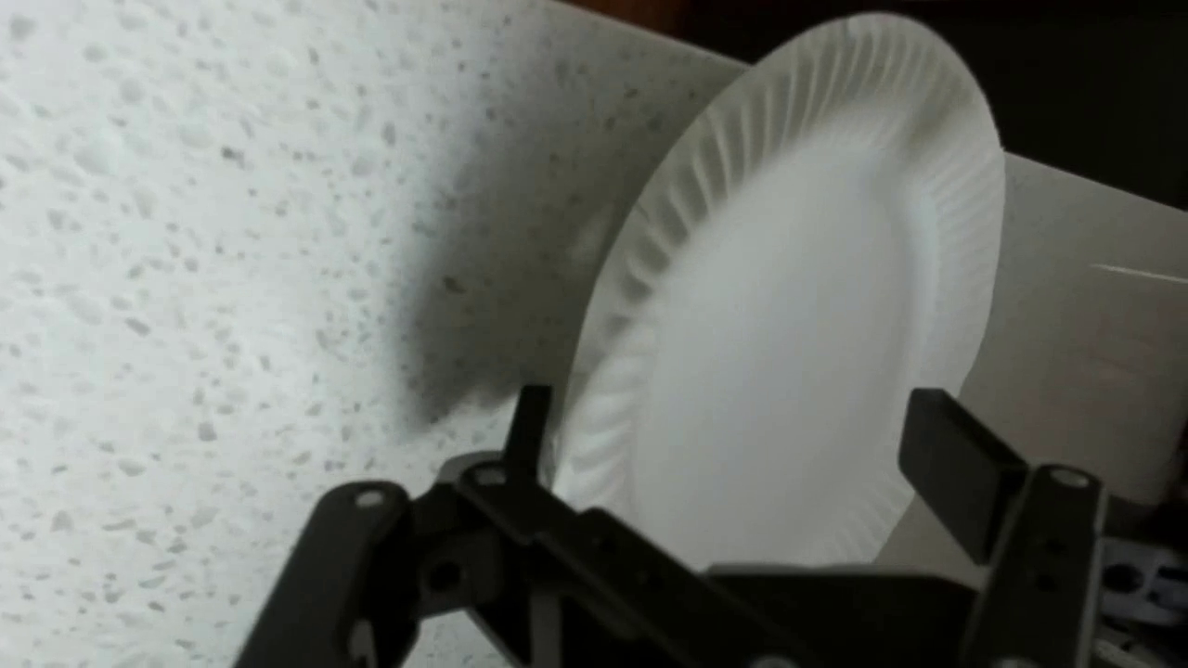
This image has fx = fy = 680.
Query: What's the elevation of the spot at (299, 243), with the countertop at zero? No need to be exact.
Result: approximately 0cm
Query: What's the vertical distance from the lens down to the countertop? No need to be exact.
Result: approximately 11cm
